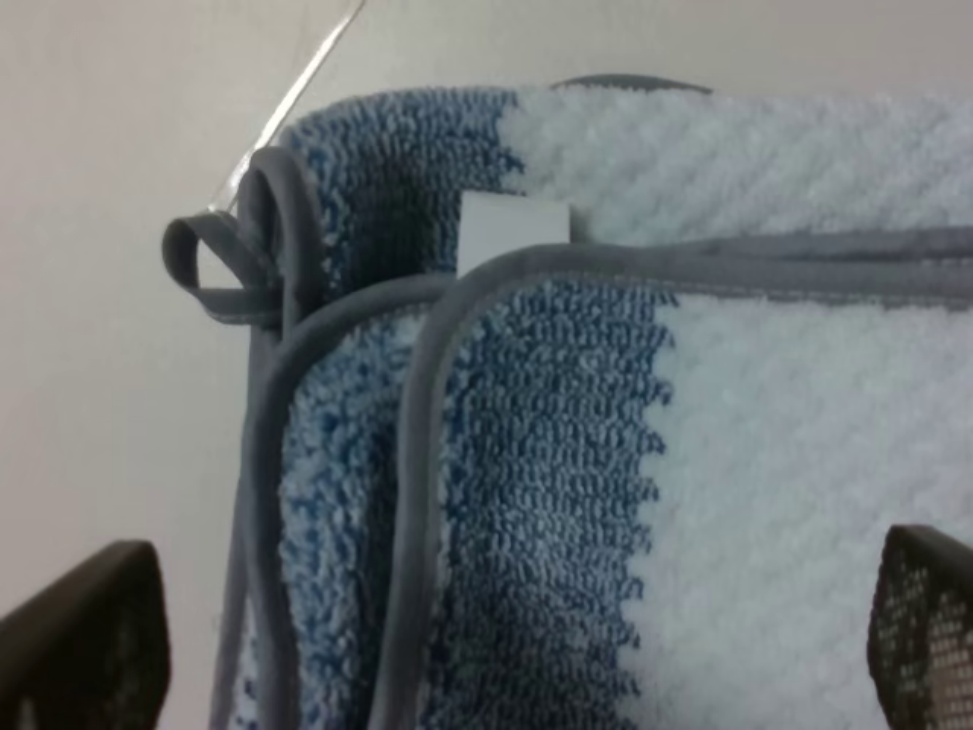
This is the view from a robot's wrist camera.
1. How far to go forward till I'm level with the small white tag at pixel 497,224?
0.075 m
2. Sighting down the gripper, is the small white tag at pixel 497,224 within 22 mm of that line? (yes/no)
no
